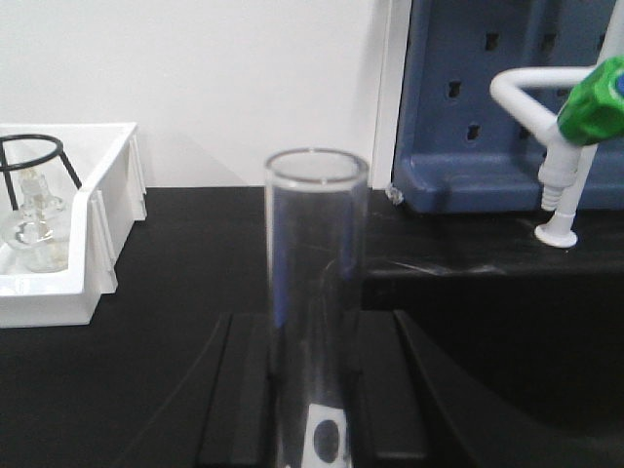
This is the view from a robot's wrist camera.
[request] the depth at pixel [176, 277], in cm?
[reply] 48.6
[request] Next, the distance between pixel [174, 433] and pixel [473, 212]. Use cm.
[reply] 54.9
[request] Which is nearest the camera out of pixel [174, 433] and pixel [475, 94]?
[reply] pixel [174, 433]
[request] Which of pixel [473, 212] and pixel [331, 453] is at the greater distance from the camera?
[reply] pixel [473, 212]
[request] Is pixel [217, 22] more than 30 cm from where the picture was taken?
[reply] Yes.
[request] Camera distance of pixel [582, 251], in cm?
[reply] 53.8
